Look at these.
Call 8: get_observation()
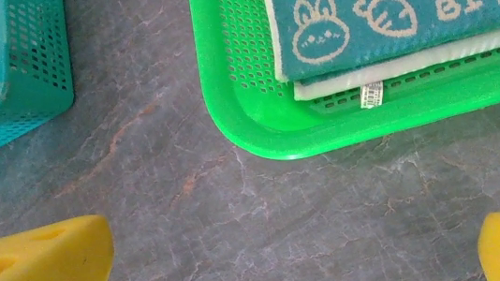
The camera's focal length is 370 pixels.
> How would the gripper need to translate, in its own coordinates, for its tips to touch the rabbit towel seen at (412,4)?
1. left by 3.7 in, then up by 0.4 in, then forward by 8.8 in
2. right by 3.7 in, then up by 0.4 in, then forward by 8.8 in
2.
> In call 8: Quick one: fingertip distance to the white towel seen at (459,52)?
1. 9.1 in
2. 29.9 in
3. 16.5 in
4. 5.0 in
1.
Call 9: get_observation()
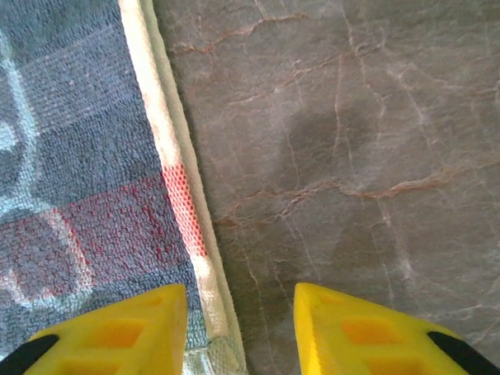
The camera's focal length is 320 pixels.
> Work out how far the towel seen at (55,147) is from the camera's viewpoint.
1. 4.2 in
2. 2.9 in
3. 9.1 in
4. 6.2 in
1.
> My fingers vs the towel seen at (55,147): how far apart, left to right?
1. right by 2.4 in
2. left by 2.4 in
2.
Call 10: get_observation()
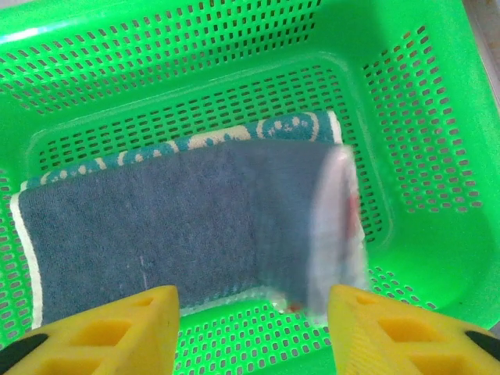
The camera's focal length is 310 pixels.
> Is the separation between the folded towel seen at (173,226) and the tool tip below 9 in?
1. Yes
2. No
1.
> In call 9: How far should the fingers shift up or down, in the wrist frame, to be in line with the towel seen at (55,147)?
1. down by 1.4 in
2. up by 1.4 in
2.
